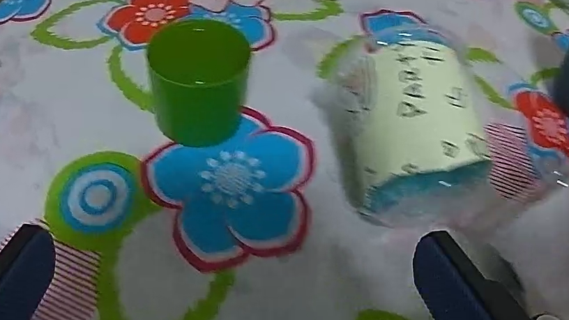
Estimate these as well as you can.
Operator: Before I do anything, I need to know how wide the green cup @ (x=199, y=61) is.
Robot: I'd put it at 0.046 m.
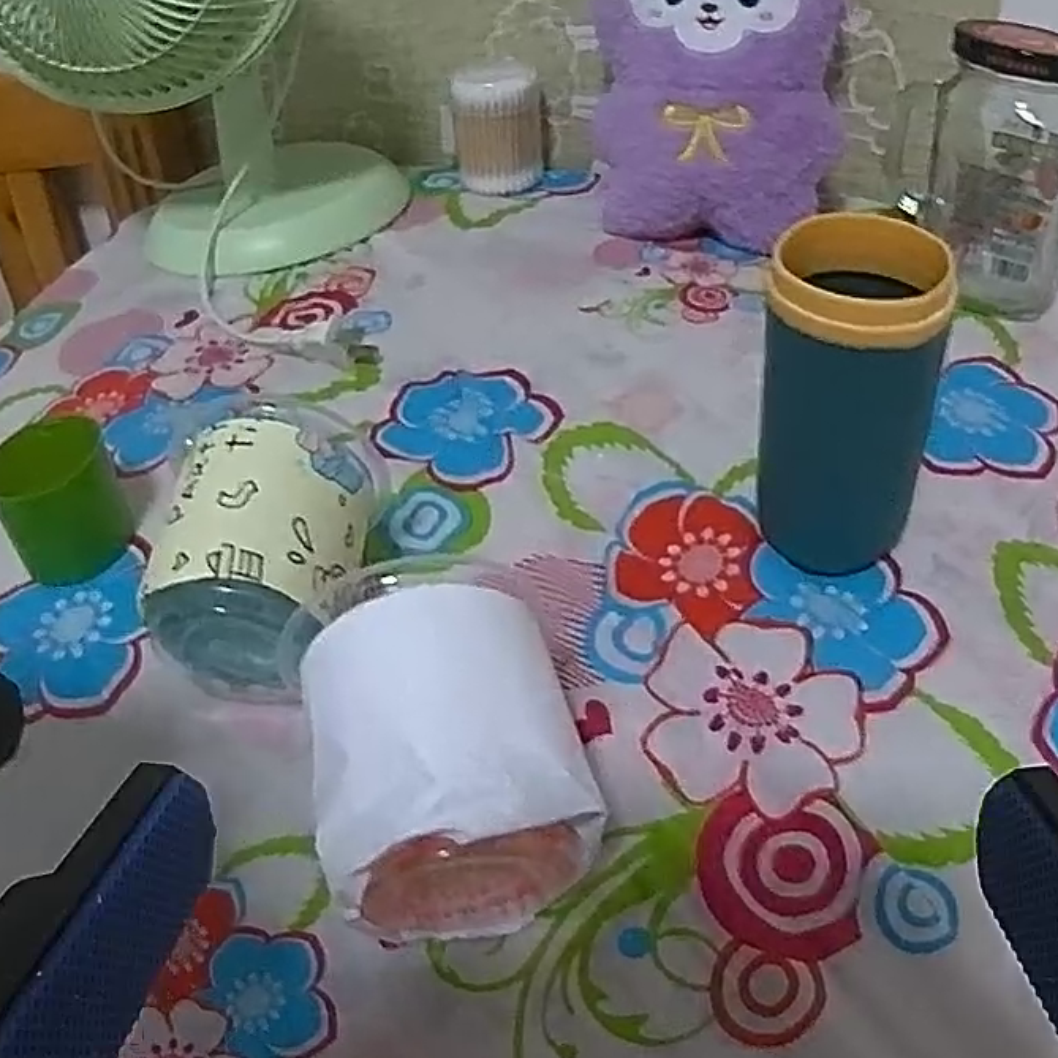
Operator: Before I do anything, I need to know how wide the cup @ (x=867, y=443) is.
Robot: I'd put it at 0.054 m.
